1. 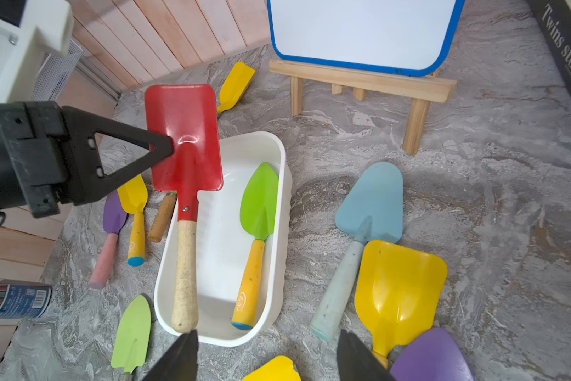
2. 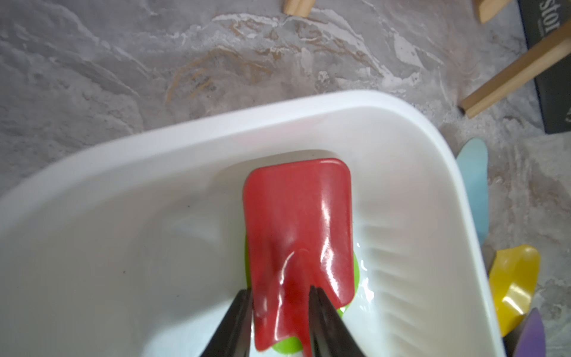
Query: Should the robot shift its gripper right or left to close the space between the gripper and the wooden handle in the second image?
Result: right
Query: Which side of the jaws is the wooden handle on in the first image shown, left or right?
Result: left
